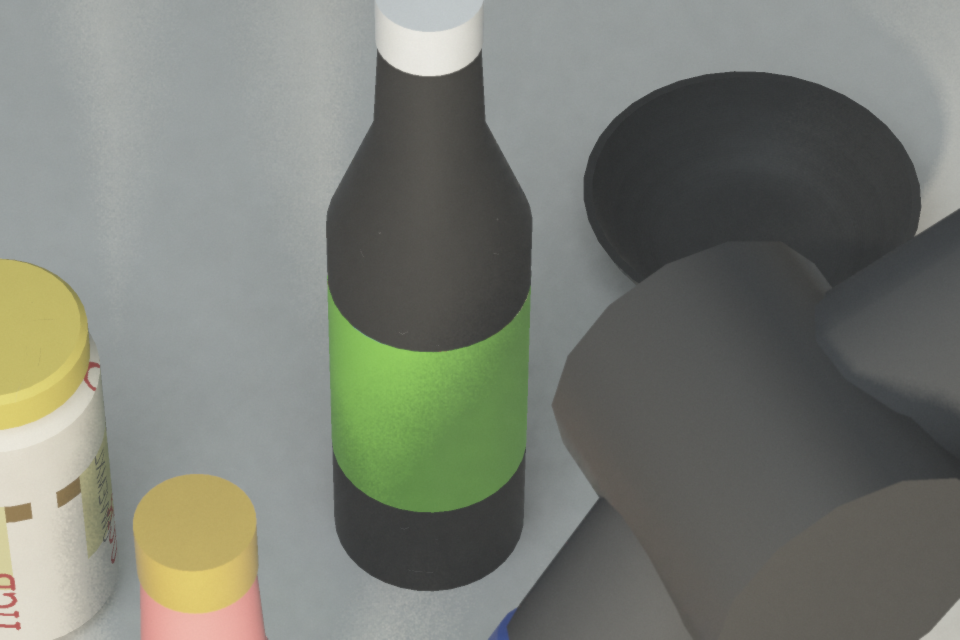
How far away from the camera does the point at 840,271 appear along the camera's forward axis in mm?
1330

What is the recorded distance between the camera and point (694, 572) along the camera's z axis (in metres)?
0.88

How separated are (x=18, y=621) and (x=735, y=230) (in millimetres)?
286

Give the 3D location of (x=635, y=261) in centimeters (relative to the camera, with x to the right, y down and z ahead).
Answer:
(5.1, -1.9, 132.4)

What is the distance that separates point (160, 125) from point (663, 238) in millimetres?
179

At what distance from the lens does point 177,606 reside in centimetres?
97.7

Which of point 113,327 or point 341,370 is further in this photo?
point 113,327

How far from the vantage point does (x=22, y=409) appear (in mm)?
1148

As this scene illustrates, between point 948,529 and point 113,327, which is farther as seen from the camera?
point 113,327

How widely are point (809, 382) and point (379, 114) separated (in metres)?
0.27

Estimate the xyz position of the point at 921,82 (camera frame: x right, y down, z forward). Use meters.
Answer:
(0.153, -0.083, 1.396)

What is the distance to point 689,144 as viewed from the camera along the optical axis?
1357 mm

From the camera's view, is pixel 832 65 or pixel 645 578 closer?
pixel 645 578

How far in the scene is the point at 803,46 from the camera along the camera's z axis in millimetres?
1407

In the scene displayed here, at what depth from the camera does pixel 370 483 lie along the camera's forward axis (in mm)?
1218

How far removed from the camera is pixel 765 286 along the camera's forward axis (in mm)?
904

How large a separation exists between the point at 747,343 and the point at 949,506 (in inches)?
2.25
